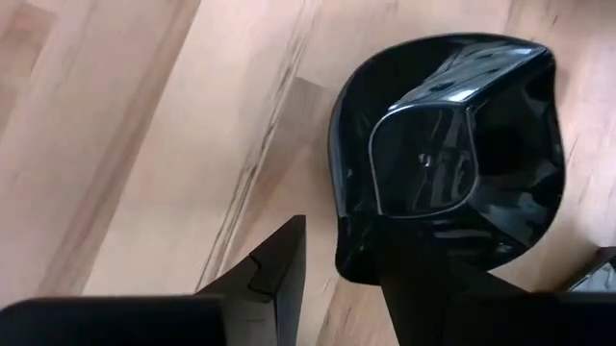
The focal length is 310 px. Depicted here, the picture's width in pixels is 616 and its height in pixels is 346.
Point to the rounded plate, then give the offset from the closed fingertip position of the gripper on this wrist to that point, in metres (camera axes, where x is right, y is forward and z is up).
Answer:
(448, 155), offset (0.036, 0.000, 0.025)

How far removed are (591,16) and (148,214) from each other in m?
0.219

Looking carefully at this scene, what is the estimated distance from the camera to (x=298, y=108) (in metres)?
0.127

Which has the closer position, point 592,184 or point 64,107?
point 64,107

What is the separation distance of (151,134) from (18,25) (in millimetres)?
59

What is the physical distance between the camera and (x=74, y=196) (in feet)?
0.369

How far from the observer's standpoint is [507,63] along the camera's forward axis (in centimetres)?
10.8

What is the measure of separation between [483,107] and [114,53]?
137 millimetres

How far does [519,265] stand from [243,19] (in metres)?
0.160

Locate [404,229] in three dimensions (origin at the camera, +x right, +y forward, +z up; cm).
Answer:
(2.6, 9.1, -1.6)

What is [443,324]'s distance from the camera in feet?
0.196

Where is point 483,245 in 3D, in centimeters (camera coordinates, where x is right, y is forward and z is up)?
(5.8, 10.6, -2.5)

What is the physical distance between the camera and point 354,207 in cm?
10.0

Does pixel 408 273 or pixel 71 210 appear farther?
pixel 71 210

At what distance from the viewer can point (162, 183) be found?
118mm

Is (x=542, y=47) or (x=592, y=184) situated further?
(x=592, y=184)

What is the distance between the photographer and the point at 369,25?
0.132 m

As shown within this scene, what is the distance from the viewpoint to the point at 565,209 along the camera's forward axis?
144mm
